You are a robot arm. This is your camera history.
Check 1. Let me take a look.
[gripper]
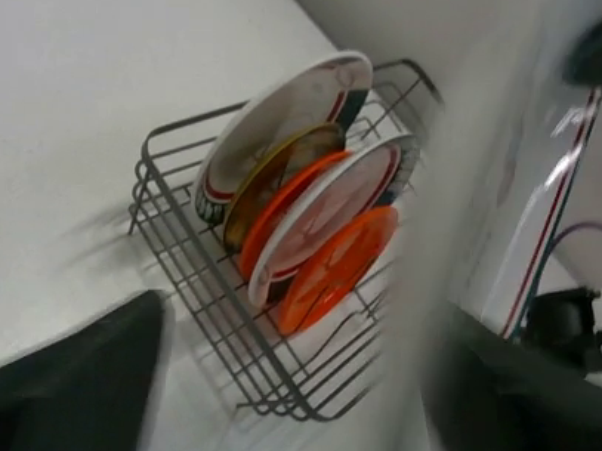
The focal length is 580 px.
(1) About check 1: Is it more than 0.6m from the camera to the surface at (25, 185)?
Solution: No
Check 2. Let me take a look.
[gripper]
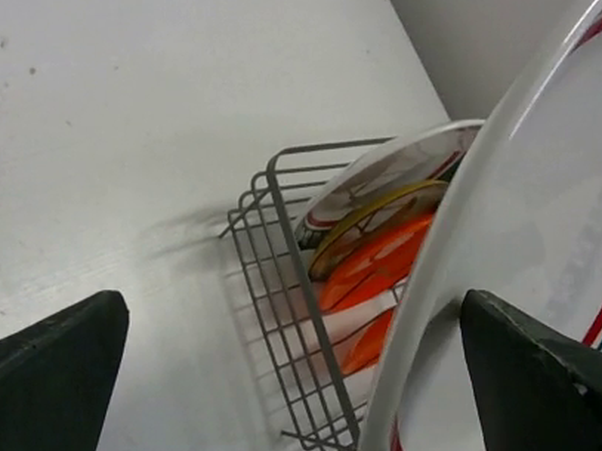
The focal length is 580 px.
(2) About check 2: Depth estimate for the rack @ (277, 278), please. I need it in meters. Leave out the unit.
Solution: 0.521
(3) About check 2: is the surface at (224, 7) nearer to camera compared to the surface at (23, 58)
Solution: No
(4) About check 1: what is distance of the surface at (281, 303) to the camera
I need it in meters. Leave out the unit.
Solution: 0.504
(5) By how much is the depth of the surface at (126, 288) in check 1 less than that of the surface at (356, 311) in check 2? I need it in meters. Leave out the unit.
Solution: 0.094
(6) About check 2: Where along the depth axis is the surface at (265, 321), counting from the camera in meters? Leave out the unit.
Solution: 0.498
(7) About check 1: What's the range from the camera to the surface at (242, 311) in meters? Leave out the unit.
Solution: 0.481
